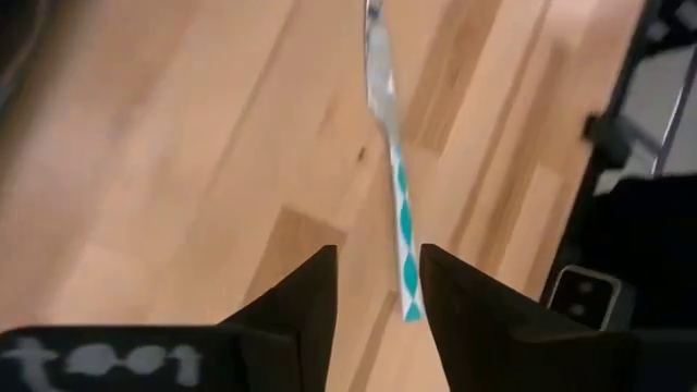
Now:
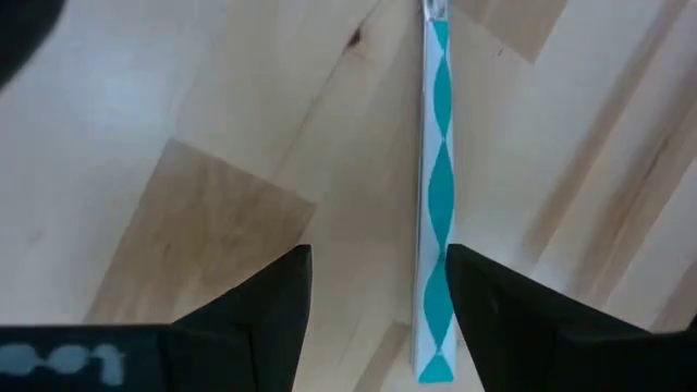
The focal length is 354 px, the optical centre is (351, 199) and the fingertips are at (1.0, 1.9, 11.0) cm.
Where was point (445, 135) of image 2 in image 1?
[405, 193]
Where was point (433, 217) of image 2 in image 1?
[403, 231]
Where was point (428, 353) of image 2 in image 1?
[408, 303]
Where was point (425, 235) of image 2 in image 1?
[400, 240]
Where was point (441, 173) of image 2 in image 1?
[405, 211]
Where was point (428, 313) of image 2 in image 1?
[405, 279]
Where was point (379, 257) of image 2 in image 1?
[378, 256]
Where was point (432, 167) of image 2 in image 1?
[400, 208]
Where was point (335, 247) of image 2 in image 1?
[357, 253]
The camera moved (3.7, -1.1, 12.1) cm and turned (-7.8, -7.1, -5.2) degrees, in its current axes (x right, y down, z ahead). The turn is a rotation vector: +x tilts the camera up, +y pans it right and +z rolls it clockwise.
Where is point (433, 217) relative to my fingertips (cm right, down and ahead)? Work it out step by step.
In image 1: (403, 231)
Lens distortion: small
Without the rotation = (403, 231) rotated by (7.8, 7.1, 5.2) degrees = (448, 190)
Disparity in y = 190 - 217 = -27 px
Pixels from centre = 190 - 199 = -9 px
Depth = (focal length * move down - pixels from centre * move ahead) / disparity = (354 * (-1.1) - (-9) * 12.1) / (-27) = (-389.4 - (-108.9)) / (-27) = -280.5 / (-27) = 10.4 cm
Right of the camera = (x - centre x) * depth / focal length = (433 - 351) * 10.4 / 354 = 2.4 cm
Down from the camera = (y - centre y) * depth / focal length = (217 - 199) * 10.4 / 354 = 0.5 cm
From the fingertips = (right, down, depth) - fingertips = (2.4, 0.5, 10.4) - (1.0, 1.9, 11.0) = (1.4, -1.4, -0.6) cm
Would closing now pinch that exact spot? maybe
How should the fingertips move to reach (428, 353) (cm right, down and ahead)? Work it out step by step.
In image 1: (408, 303)
Lens distortion: small
Without the rotation = (408, 303) rotated by (7.8, 7.1, 5.2) degrees = (444, 261)
Disparity in y = 261 - 353 = -92 px
Pixels from centre = 261 - 199 = 62 px
Depth = (focal length * move down - pixels from centre * move ahead) / disparity = (354 * (-1.1) - 62 * 12.1) / (-92) = (-389.4 - 750.2) / (-92) = -1139.6 / (-92) = 12.4 cm
Right of the camera = (x - centre x) * depth / focal length = (428 - 351) * 12.4 / 354 = 2.7 cm
Down from the camera = (y - centre y) * depth / focal length = (353 - 199) * 12.4 / 354 = 5.4 cm
From the fingertips = (right, down, depth) - fingertips = (2.7, 5.4, 12.4) - (1.0, 1.9, 11.0) = (1.7, 3.5, 1.4) cm
Would closing now pinch that exact spot? no
